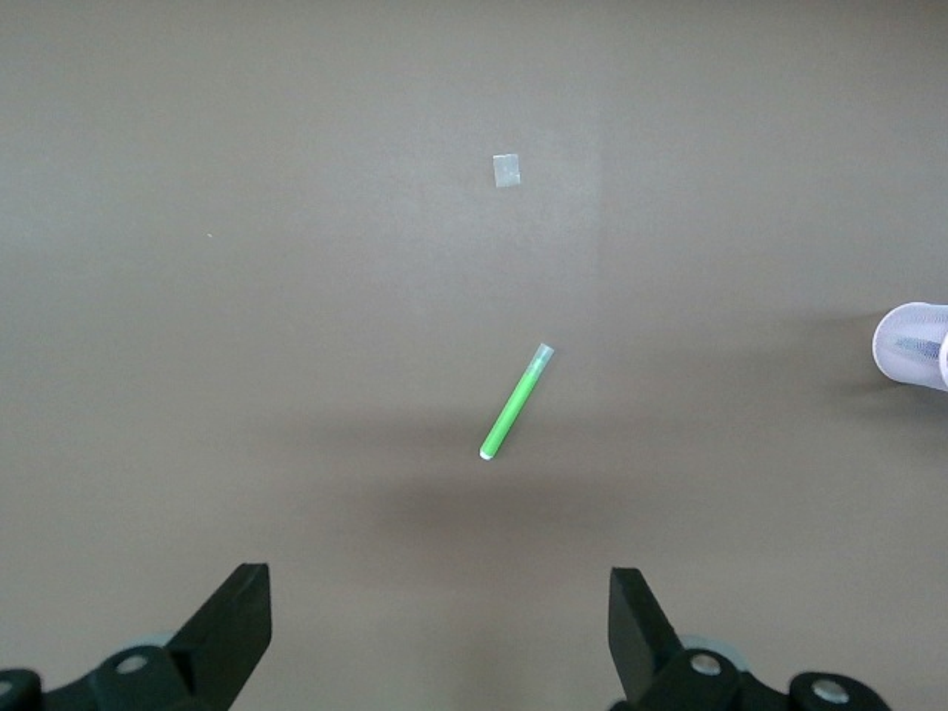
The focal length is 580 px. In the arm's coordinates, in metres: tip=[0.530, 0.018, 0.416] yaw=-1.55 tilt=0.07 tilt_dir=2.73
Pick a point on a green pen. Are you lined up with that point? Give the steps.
Green pen: at (519, 399)
Where the gripper would land: (481, 359)
Gap right in the image ≈ 0.038 m
Gap up in the image ≈ -0.040 m
Image right, in the arm's axes = (cos(yaw), sin(yaw)) = (cos(-1.55), sin(-1.55)) = (0.021, -1.000)
Image up, in the arm's axes = (-sin(yaw), cos(yaw)) = (1.000, 0.021)
Move = gap right × image right + gap up × image up = 0.038 × (0.021, -1.000) + (-0.040) × (1.000, 0.021) = (-0.039, -0.039) m
New position = tip + move = (0.530, 0.018) + (-0.039, -0.039) = (0.491, -0.021) m
Distance to move = √((-0.039)² + (-0.039)²) = 0.055 m
Lined up (within 0.02 m)? 0.055 ≥ 0.02, so no
